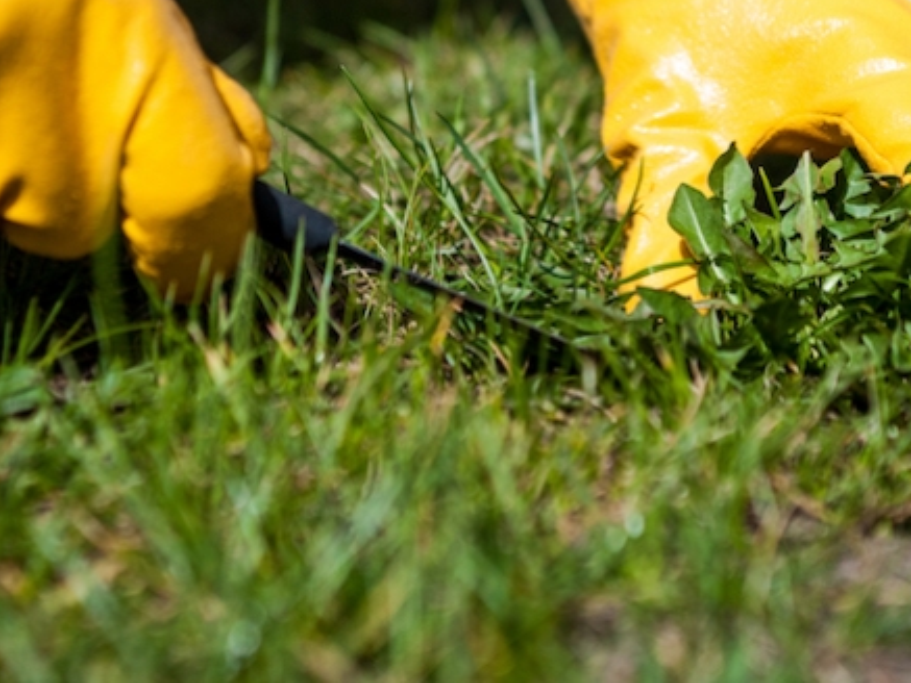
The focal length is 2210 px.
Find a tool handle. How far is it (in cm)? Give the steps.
Pixel: (290, 221)
Edge pixels: (251, 198), (336, 244)
Apparent span = √((336 - 251)² + (244 - 198)²) = 97 px
True span ≈ 2.4 cm
Depth = focal length × true span / apparent span = 2210 × 2.4 / 97 = 54.7 cm
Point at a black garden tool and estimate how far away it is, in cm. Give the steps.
Pixel: (326, 240)
Edge pixels: (251, 198), (532, 327)
Apparent span = √((532 - 251)² + (327 - 198)²) = 309 px
True span ≈ 7.7 cm
Depth = focal length × true span / apparent span = 2210 × 7.7 / 309 = 55.1 cm
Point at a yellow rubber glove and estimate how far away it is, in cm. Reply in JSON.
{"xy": [751, 3], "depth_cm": 59.9}
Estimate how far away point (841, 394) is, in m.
0.539
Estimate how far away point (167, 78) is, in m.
0.518
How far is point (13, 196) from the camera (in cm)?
52.2
